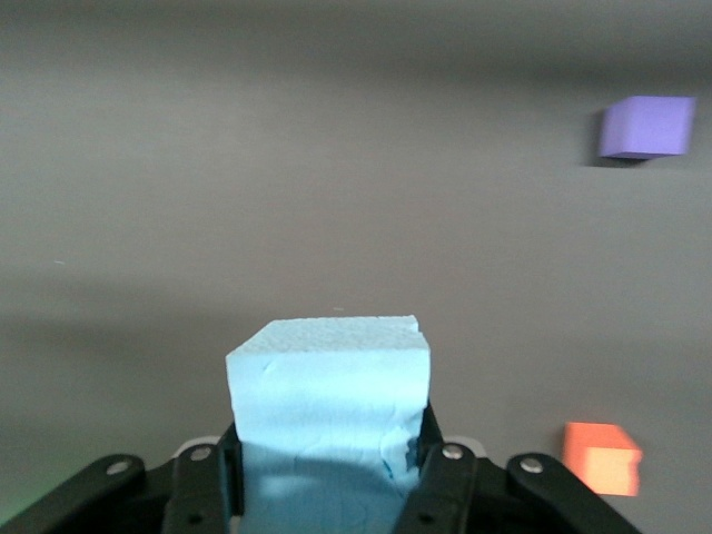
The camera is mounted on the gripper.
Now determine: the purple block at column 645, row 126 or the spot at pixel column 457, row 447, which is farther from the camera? The purple block at column 645, row 126 is further.
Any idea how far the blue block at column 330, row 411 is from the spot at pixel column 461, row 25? It's about 54.8 centimetres.
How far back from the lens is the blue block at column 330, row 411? The blue block at column 330, row 411 sits about 11.9 centimetres away.
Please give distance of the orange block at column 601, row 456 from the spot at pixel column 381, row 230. roughly 39.8 centimetres
